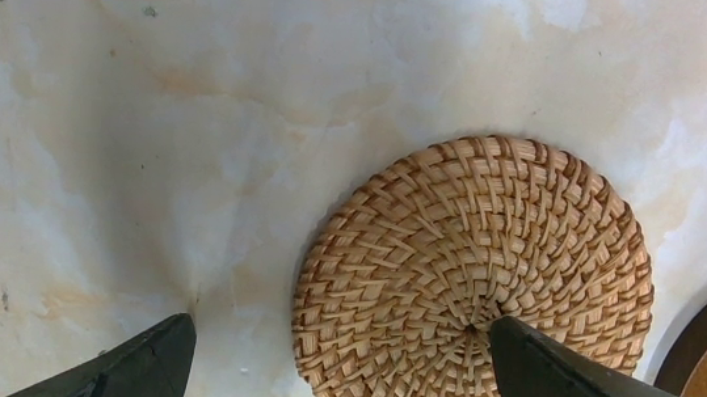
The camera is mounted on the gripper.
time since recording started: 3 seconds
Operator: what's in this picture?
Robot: a round woven mat sits on a pale, marbled surface, with two dark gripper fingers reaching in from the bottom.
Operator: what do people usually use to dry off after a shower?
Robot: a towel
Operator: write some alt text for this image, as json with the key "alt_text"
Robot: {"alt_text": "close-up of a round woven mat on a mottled pale surface, with black gripper tips at the bottom edge"}
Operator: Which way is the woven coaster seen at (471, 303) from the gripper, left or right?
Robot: Right.
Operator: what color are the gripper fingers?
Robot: black
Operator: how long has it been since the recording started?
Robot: it's been 3 seconds since the recording started.
